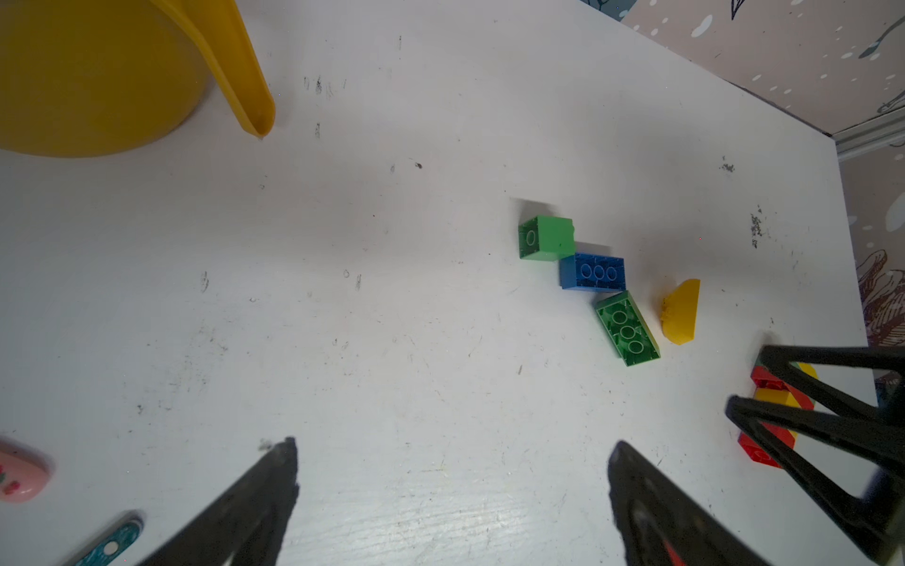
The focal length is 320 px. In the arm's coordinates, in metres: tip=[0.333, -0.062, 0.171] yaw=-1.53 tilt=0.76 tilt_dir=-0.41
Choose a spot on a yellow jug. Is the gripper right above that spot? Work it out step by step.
Yellow jug: pixel (105, 65)
Where the gripper would land: (370, 391)
Error right in the image ≈ -0.139 m
Error up in the image ≈ 0.150 m
Image right, in the arm's axes = (cos(yaw), sin(yaw)) = (cos(-1.53), sin(-1.53)) = (0.041, -0.999)
Image up, in the arm's axes = (-sin(yaw), cos(yaw)) = (0.999, 0.041)
Move = error right × image right + error up × image up = -0.139 × (0.041, -0.999) + 0.150 × (0.999, 0.041) = (0.144, 0.145) m
New position = tip + move = (0.333, -0.062) + (0.144, 0.145) = (0.477, 0.083) m
Distance to move = √(0.144² + 0.145²) = 0.204 m
Lined up (within 0.02 m)? 0.204 ≥ 0.02, so no
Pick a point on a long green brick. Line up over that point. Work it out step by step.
Long green brick: pixel (617, 309)
Where the gripper would land: (370, 391)
Error right in the image ≈ 0.231 m
Error up in the image ≈ 0.063 m
Image right, in the arm's axes = (cos(yaw), sin(yaw)) = (cos(-1.53), sin(-1.53)) = (0.041, -0.999)
Image up, in the arm's axes = (-sin(yaw), cos(yaw)) = (0.999, 0.041)
Move = error right × image right + error up × image up = 0.231 × (0.041, -0.999) + 0.063 × (0.999, 0.041) = (0.072, -0.228) m
New position = tip + move = (0.333, -0.062) + (0.072, -0.228) = (0.405, -0.290) m
Distance to move = √(0.072² + (-0.228)²) = 0.239 m
Lined up to begin with (within 0.02 m)? 0.239 ≥ 0.02, so no
